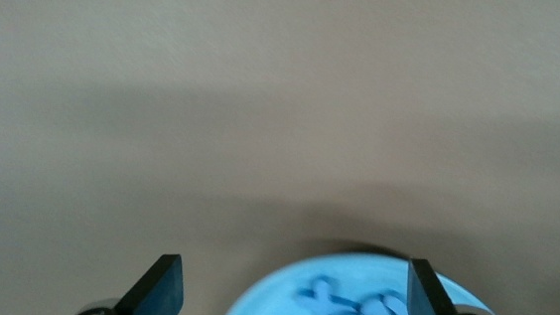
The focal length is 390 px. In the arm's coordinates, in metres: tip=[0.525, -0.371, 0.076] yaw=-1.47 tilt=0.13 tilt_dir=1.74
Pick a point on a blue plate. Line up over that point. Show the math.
Blue plate: at (333, 310)
Spot straight below the gripper: (320, 216)
Gap right in the image ≈ 0.008 m
Gap up in the image ≈ -0.058 m
Image right, in the arm's axes = (cos(yaw), sin(yaw)) = (cos(-1.47), sin(-1.47)) = (0.101, -0.995)
Image up, in the arm's axes = (-sin(yaw), cos(yaw)) = (0.995, 0.101)
Move = gap right × image right + gap up × image up = 0.008 × (0.101, -0.995) + (-0.058) × (0.995, 0.101) = (-0.057, -0.014) m
Goal = tip + move = (0.525, -0.371) + (-0.057, -0.014) = (0.468, -0.385) m
Length of the move = √((-0.057)² + (-0.014)²) = 0.059 m
Lined up before the move (within 0.02 m)? 0.059 ≥ 0.02, so no
